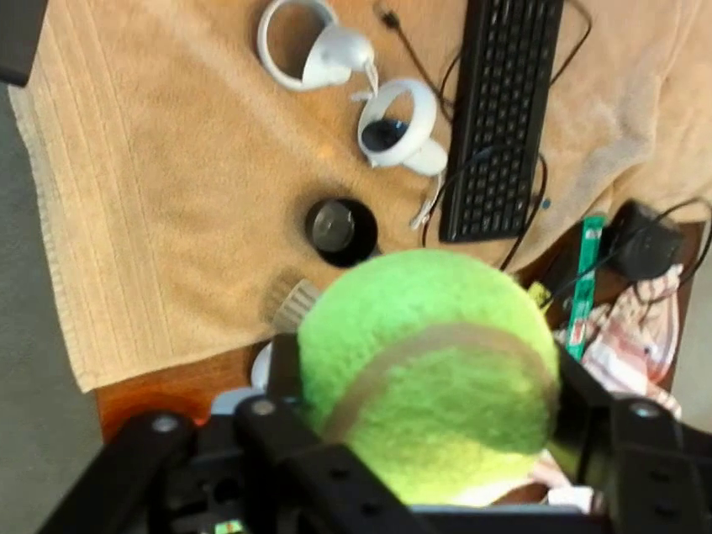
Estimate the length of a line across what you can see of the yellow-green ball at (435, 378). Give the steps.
Actual span ≈ 5.8 cm
Opposite edges: (301, 378), (558, 378)
Span in pixels = 558 - 301 = 257 px
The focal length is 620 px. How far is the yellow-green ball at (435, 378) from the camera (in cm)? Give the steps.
Depth = focal length * actual span / span in pixels = 620 * 5.8 / 257 = 14.0 cm
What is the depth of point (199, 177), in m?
0.66
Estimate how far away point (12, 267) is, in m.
1.40
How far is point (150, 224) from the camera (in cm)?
65.8
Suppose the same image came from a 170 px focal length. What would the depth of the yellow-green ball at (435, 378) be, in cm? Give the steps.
Depth = focal length * actual span / span in pixels = 170 * 5.8 / 257 = 3.8 cm
